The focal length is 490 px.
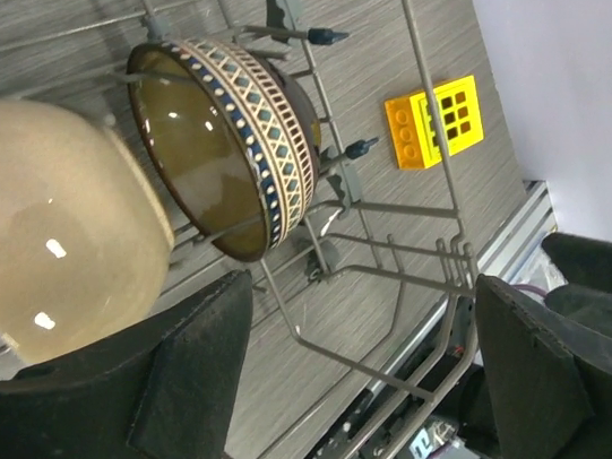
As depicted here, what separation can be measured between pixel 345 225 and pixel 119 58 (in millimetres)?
208

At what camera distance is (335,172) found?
305 mm

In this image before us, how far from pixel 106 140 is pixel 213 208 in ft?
0.25

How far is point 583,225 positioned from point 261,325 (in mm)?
466

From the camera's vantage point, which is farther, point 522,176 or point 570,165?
point 522,176

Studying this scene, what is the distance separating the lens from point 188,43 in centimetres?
20.9

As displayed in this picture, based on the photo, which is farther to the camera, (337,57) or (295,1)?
(337,57)

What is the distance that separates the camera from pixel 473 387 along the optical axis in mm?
418

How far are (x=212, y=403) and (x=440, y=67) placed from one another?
1.440 feet

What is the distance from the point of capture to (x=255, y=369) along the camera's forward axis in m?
0.37

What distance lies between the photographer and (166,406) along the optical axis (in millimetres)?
87

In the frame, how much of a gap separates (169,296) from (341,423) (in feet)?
0.66

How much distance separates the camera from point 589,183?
561 mm

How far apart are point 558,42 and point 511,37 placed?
0.05 meters

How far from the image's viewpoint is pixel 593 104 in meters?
0.50

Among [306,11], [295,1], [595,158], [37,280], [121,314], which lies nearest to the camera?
[37,280]

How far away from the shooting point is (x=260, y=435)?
1.255 feet

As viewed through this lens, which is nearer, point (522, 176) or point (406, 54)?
point (406, 54)

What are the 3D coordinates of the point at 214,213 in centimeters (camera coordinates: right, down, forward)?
(-4.6, -0.9, 26.2)

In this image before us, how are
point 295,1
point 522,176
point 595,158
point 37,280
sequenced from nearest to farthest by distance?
point 37,280
point 295,1
point 595,158
point 522,176

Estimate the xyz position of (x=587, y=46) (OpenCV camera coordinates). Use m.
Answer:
(0.292, -0.190, 0.469)

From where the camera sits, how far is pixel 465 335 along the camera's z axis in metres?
0.49

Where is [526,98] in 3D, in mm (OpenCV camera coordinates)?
(263, -156, 552)
